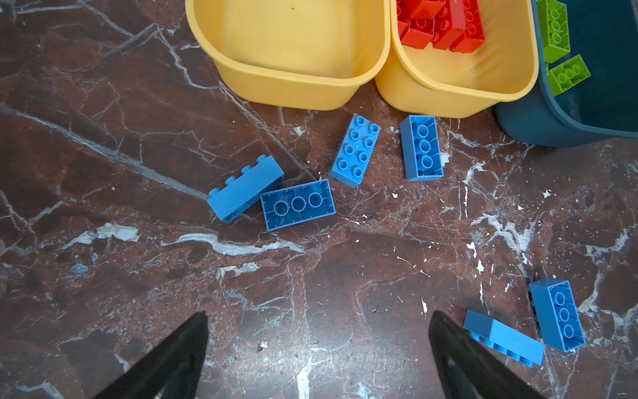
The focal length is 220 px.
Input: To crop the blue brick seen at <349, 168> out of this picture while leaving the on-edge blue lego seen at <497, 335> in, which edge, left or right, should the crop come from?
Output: left
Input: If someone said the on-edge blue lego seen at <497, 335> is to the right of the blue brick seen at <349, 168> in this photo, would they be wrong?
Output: no
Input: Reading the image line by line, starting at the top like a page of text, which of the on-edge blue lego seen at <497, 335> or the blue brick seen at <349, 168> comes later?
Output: the on-edge blue lego
